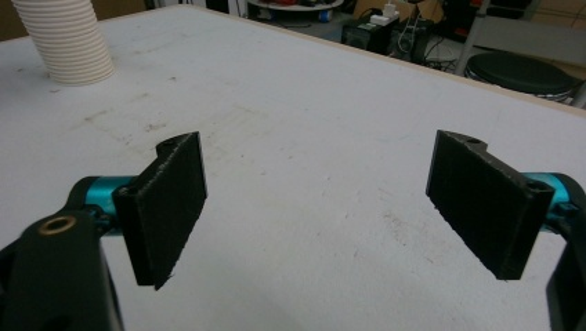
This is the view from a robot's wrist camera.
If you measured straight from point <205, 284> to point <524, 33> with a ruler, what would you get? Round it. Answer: 1.88 m
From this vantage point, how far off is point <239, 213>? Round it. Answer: 0.23 m
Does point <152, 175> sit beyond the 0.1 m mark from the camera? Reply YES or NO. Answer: NO
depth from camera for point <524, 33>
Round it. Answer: 1.45 m
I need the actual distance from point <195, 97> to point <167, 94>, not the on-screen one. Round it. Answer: 0.04 m
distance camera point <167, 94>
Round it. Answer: 0.36 m
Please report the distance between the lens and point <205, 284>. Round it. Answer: 0.18 m
